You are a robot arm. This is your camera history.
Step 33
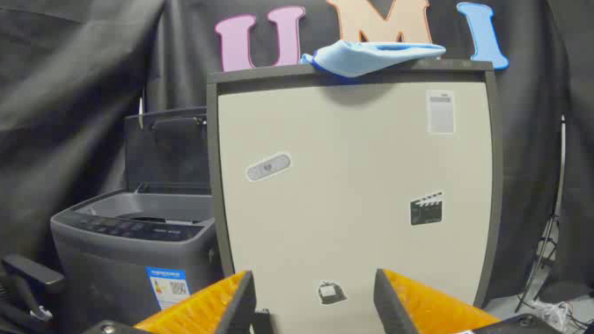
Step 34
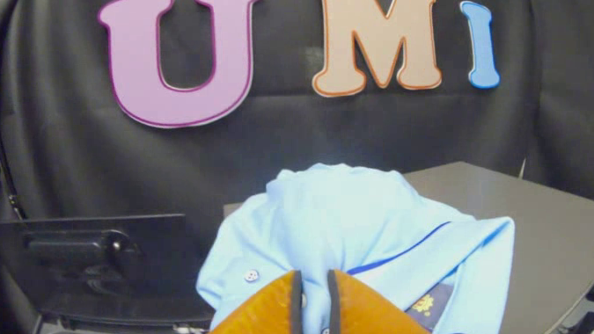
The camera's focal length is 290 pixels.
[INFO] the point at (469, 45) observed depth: 58.7cm
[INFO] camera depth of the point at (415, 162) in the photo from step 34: 62.8cm
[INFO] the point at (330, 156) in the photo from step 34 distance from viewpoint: 56.2cm
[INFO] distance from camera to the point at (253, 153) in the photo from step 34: 52.7cm
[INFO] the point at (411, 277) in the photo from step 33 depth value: 33.1cm
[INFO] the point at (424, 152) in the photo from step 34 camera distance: 62.8cm
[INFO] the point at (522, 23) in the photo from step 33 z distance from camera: 68.9cm
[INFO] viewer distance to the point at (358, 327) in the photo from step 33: 34.2cm
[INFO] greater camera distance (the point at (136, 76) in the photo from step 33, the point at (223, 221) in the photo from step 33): The point at (136, 76) in the photo from step 33
